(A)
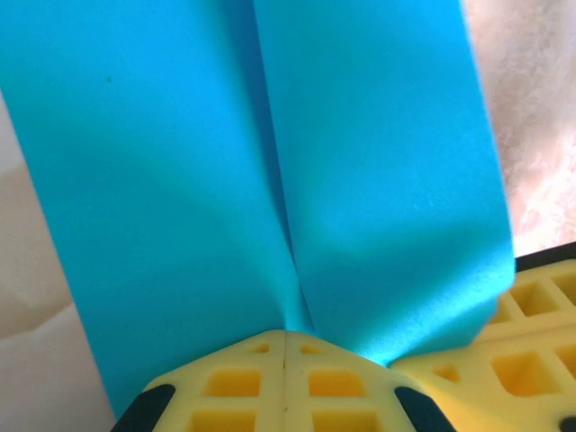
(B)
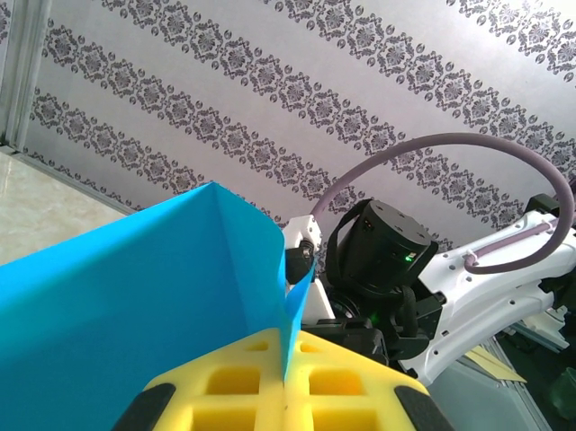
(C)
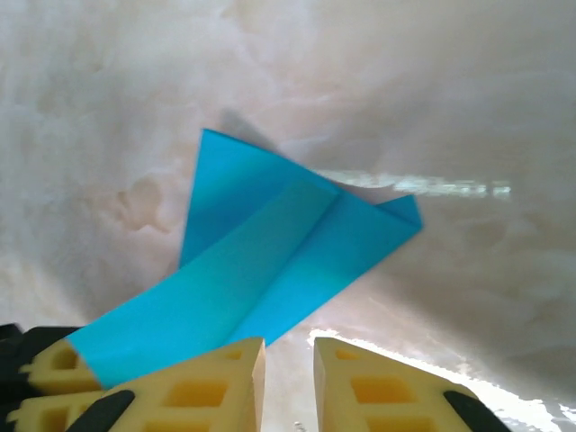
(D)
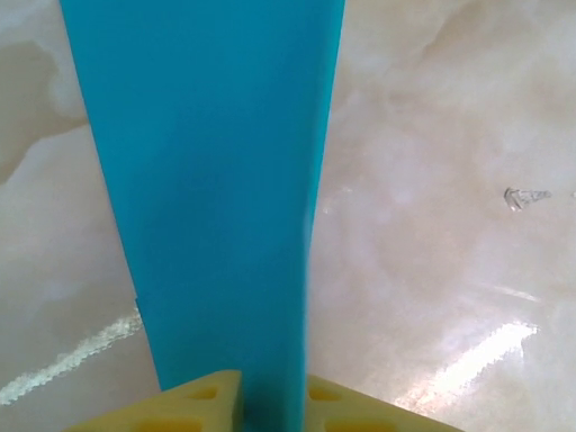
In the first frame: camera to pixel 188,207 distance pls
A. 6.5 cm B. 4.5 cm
A.

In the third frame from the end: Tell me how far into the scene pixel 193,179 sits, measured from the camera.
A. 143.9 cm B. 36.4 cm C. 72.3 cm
C.

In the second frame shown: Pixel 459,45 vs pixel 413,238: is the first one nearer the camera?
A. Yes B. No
B.

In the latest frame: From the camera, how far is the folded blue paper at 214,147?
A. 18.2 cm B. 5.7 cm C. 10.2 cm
C.

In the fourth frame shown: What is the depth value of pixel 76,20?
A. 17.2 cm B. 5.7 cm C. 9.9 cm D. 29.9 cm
C.

